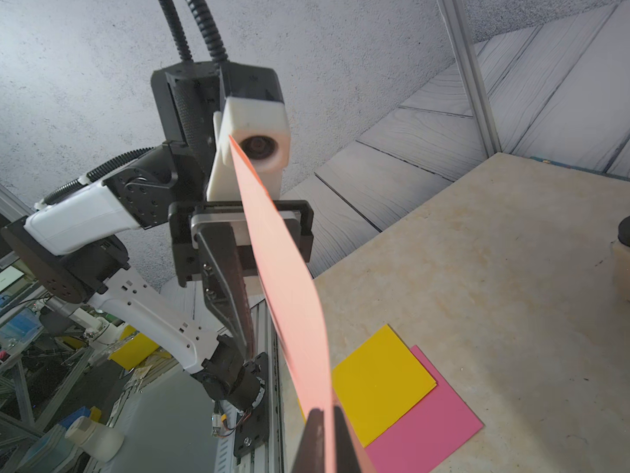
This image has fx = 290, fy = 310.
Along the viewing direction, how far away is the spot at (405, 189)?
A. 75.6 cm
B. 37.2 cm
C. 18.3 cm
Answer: A
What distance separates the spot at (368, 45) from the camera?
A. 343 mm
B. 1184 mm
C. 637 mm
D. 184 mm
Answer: C
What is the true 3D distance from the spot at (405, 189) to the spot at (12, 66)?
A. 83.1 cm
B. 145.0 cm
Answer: A
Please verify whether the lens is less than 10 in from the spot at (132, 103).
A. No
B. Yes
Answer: A
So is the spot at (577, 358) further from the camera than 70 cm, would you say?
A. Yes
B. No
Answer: B
